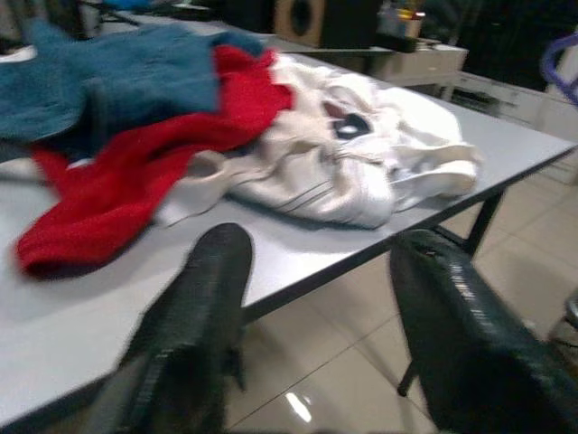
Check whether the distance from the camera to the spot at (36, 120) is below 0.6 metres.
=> yes
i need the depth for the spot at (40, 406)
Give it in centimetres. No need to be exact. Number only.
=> 15
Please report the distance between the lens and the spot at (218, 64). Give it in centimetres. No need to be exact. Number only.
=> 35
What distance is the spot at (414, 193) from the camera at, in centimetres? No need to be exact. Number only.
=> 33
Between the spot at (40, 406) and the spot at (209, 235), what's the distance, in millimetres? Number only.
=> 116
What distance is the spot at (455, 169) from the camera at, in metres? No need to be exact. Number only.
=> 0.33
